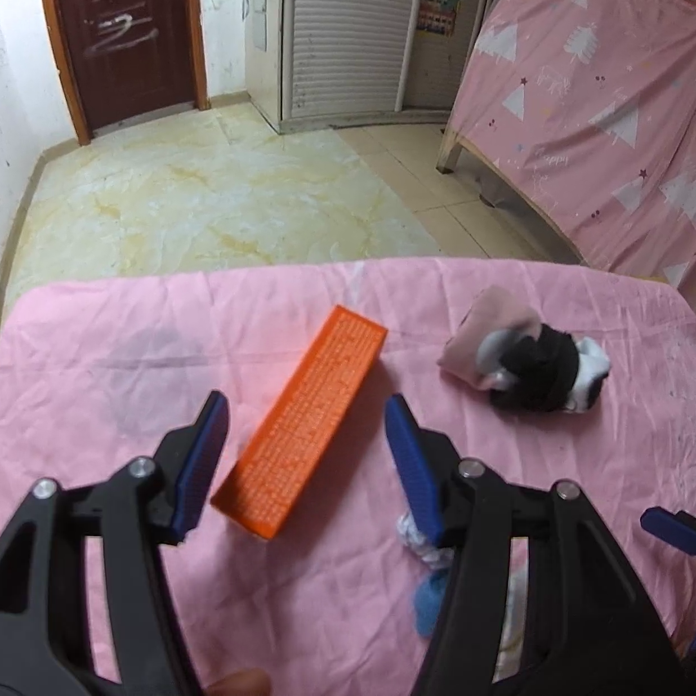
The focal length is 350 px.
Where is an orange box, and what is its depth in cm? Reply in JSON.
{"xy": [271, 473], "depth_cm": 10.4}
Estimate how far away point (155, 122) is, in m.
1.832
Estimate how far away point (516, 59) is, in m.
0.906
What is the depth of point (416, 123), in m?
1.936
